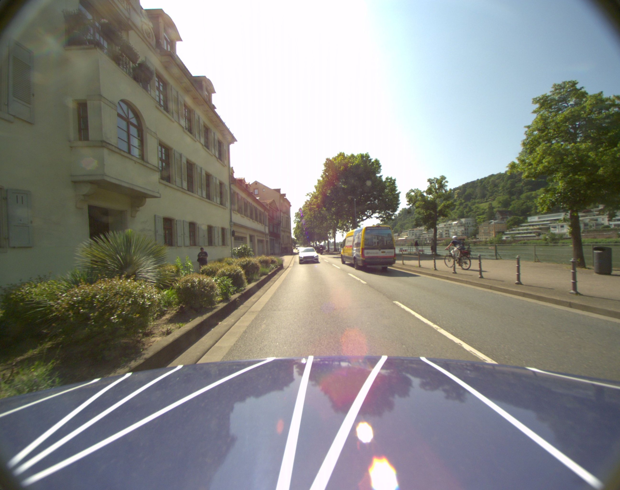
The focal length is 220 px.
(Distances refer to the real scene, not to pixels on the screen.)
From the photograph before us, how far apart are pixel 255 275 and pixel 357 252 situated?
6.74 meters

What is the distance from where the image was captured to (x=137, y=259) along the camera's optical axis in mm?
4002

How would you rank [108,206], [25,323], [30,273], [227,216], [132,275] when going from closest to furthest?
[25,323]
[132,275]
[30,273]
[108,206]
[227,216]

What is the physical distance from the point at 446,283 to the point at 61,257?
43.5 ft

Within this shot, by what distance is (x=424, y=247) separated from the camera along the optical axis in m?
24.0

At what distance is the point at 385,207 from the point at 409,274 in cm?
1962

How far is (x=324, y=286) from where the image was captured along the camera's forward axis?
8.88 m

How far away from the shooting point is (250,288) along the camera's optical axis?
24.2ft

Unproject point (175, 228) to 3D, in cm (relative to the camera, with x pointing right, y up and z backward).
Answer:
(-724, 102, -1164)

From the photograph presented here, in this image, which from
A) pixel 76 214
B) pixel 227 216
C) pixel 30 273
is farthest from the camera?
pixel 227 216

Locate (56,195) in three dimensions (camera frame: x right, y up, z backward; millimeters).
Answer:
(-7456, 1522, -6362)

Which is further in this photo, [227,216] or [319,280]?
[227,216]

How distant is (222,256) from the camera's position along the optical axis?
56.3 ft

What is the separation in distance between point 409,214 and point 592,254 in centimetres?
1412

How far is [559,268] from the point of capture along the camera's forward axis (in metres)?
10.9

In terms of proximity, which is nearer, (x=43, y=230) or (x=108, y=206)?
(x=43, y=230)

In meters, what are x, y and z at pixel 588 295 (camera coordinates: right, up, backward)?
(7.44, -1.28, -5.85)

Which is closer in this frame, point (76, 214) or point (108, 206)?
point (76, 214)

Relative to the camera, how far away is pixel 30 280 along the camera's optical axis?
225 inches

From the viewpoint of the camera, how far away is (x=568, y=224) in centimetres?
985

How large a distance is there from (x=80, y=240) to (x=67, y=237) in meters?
0.37

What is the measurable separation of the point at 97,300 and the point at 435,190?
26.2m

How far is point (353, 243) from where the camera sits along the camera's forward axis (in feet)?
46.5
